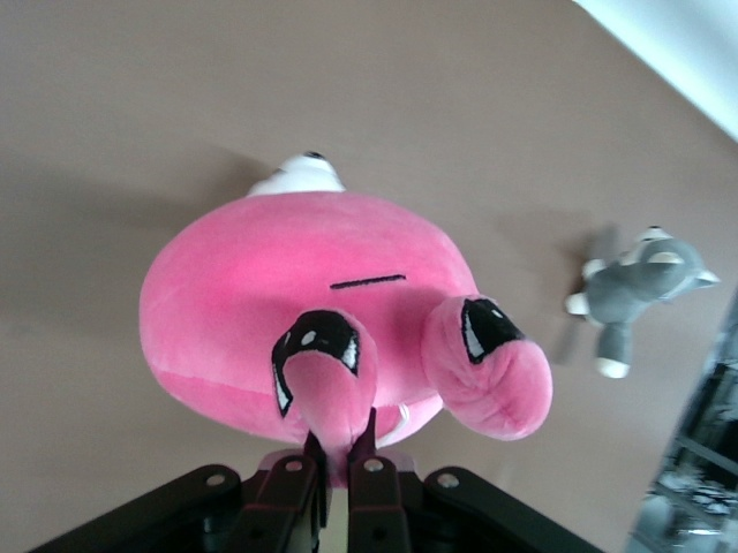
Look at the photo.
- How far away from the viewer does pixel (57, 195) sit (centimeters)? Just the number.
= 47.2
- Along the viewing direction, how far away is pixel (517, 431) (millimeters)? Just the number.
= 160
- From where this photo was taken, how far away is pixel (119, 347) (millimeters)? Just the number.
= 531
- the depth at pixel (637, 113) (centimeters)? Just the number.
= 80.5
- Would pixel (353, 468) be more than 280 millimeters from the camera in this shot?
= No.
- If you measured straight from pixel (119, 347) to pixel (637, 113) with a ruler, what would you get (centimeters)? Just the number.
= 91.5
